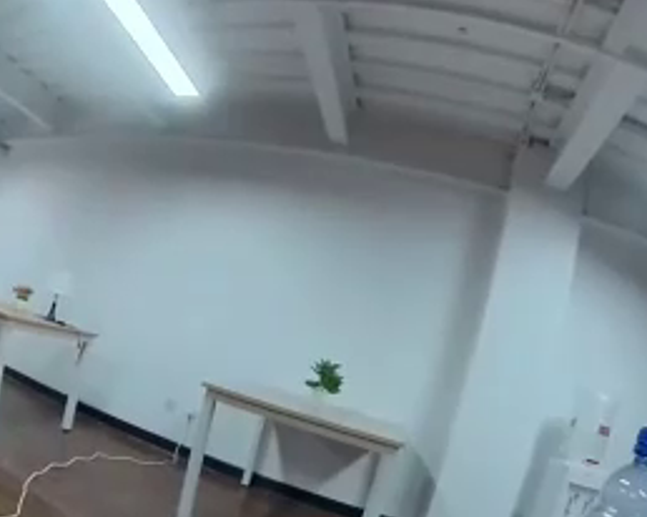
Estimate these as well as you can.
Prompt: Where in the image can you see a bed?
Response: I can't find the bed in this picture.

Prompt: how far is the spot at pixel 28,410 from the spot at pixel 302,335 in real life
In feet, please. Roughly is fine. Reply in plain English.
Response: roughly 7 ft

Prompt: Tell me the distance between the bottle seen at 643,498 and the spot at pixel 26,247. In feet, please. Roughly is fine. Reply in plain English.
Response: approx 15 ft

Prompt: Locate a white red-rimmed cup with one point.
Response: I can't answer that: there isn't a white red-rimmed cup in the photo.

